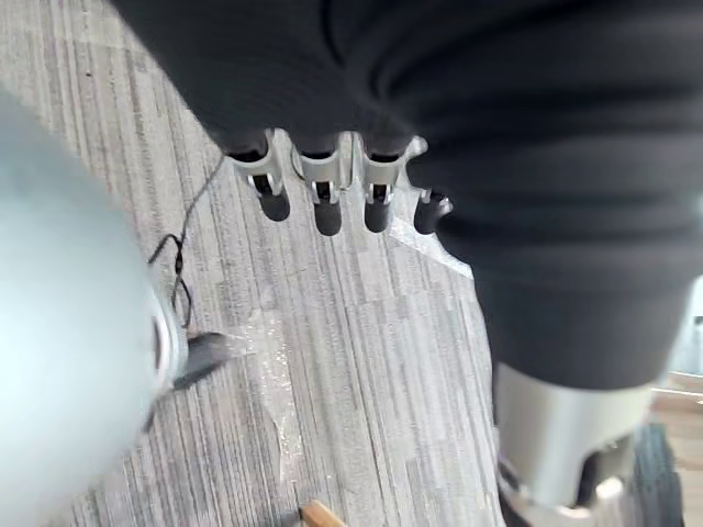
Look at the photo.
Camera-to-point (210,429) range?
60.9 centimetres.

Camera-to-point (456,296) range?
102.9 centimetres.

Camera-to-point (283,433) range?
68.5 centimetres.

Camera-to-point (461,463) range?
94.6 centimetres.

